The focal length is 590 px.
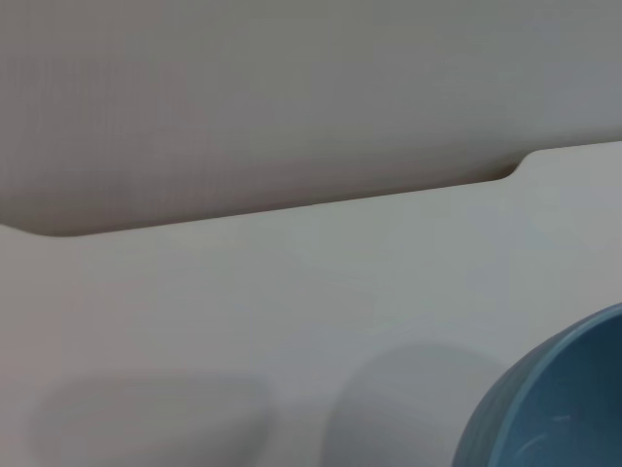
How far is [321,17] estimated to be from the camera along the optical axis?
307 millimetres

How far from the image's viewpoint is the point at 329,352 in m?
0.308

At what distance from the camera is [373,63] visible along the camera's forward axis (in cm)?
34.6

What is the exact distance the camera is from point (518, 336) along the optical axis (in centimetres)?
34.4

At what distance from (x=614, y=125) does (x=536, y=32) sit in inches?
6.72

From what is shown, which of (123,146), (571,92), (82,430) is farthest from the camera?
(571,92)

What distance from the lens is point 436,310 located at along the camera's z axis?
343mm

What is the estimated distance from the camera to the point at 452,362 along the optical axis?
32.1cm

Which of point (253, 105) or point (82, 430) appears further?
point (253, 105)

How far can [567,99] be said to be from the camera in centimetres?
44.4

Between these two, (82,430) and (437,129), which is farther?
(437,129)

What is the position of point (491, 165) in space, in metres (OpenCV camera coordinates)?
(0.152, -0.057, 0.484)

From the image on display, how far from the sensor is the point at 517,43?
375 millimetres

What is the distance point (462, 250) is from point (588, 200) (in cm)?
13.4

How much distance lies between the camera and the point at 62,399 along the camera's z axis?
26.0 centimetres

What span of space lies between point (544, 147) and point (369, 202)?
7.46 inches

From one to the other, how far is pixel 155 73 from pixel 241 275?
11.5 centimetres

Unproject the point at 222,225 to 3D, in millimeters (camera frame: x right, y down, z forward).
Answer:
(-49, -6, 349)

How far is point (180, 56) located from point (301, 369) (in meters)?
0.168

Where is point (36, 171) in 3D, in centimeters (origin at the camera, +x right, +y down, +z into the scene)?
(-14.6, -3.5, 32.5)

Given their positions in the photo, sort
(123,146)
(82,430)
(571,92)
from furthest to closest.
(571,92) > (123,146) > (82,430)

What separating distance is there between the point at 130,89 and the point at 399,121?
17.9cm

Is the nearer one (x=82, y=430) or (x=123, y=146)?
(x=82, y=430)
